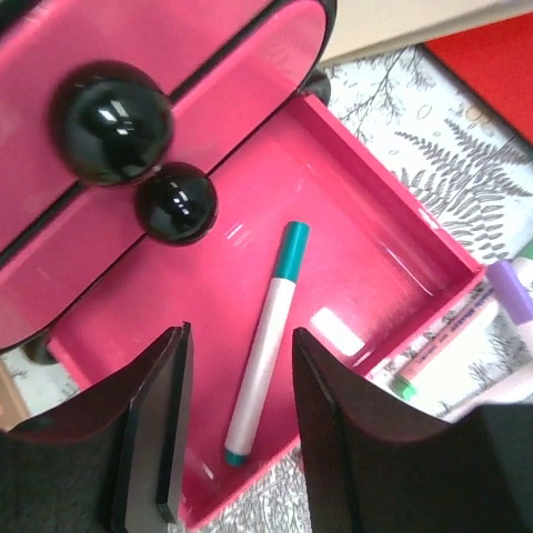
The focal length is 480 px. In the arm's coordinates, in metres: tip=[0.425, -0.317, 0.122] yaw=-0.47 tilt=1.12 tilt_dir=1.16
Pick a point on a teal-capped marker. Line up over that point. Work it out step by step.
Teal-capped marker: pixel (268, 333)
Spot straight below the gripper: (263, 352)
Gap right in the image ≈ 0.003 m
Gap up in the image ≈ 0.009 m
Image right, in the arm's axes = (cos(yaw), sin(yaw)) = (cos(-0.47), sin(-0.47)) = (0.892, -0.453)
Image up, in the arm's axes = (-sin(yaw), cos(yaw)) = (0.453, 0.892)
Move = gap right × image right + gap up × image up = 0.003 × (0.892, -0.453) + 0.009 × (0.453, 0.892) = (0.007, 0.007) m
Goal = tip + move = (0.425, -0.317) + (0.007, 0.007) = (0.432, -0.310) m
Distance to move = √(0.007² + 0.007²) = 0.010 m
Already lined up (within 0.02 m)? 0.010 < 0.02, so yes
